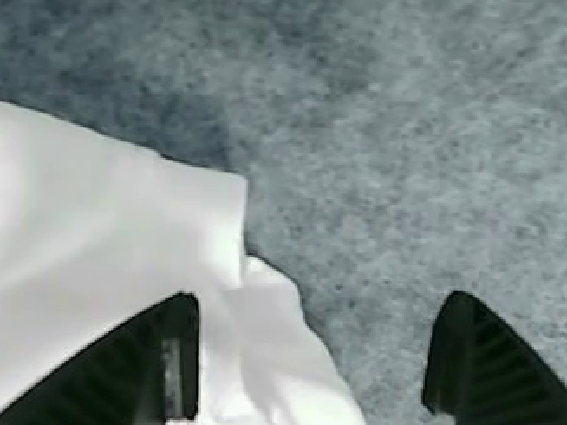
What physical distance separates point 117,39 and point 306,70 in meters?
0.035

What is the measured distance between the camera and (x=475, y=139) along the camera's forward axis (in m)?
0.154

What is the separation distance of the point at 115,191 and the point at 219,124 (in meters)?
0.024

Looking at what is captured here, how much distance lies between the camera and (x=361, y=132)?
154 mm

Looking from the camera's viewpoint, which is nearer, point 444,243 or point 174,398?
point 174,398

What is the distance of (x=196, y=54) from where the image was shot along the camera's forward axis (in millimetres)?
146

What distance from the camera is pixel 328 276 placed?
17.1 cm

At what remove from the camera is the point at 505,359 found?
0.360ft

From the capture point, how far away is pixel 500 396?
0.337 ft

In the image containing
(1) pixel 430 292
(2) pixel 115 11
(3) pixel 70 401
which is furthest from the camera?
(1) pixel 430 292

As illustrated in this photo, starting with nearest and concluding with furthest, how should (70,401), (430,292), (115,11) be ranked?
(70,401) < (115,11) < (430,292)

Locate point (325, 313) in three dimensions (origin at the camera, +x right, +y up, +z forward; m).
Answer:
(0.009, -0.022, 0.175)

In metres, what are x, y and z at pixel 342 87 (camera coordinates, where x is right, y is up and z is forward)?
(0.011, 0.024, 0.149)

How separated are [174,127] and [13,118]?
0.098 ft

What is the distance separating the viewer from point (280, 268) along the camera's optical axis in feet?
0.558

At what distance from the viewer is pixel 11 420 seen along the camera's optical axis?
96 mm

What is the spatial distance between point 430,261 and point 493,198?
1.9 cm

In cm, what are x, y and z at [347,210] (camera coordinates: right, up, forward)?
(1.3, 0.0, 16.3)

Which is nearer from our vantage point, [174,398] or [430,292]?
[174,398]

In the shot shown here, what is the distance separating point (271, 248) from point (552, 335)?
0.066 metres

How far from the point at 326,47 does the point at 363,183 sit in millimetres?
30

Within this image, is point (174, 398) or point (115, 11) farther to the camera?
point (115, 11)

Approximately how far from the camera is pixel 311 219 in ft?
0.538
